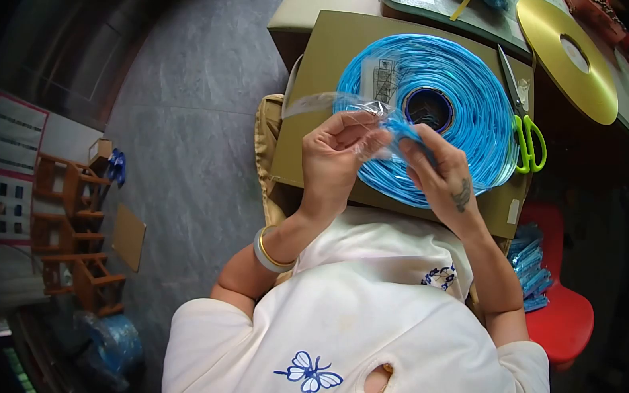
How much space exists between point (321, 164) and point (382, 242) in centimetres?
17.3

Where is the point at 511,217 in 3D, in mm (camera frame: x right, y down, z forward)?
(341, 38, 325)

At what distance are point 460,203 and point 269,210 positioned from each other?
1.011 feet

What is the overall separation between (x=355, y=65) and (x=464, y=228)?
285mm

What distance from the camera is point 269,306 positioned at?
9.50 inches

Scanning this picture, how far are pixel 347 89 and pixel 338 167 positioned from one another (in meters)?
0.18

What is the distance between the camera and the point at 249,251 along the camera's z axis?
292mm

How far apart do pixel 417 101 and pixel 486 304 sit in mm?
351

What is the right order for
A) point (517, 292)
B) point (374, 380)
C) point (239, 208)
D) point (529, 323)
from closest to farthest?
1. point (374, 380)
2. point (517, 292)
3. point (529, 323)
4. point (239, 208)

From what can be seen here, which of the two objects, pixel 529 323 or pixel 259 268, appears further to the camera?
pixel 529 323

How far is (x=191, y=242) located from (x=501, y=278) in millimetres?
1184

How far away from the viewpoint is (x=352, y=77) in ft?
1.12

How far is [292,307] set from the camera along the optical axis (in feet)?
0.70

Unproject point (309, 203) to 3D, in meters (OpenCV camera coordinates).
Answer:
(-0.005, 0.007, 0.233)

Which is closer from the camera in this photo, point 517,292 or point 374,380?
point 374,380

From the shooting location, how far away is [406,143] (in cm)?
22.4

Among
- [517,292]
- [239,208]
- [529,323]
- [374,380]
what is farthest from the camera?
[239,208]

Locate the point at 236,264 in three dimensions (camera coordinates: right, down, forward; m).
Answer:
(-0.103, 0.087, 0.300)

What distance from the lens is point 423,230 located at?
1.155ft

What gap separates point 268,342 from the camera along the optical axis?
17.9 cm

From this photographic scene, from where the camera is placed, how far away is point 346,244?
1.152ft

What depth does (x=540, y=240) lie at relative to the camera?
0.44 m
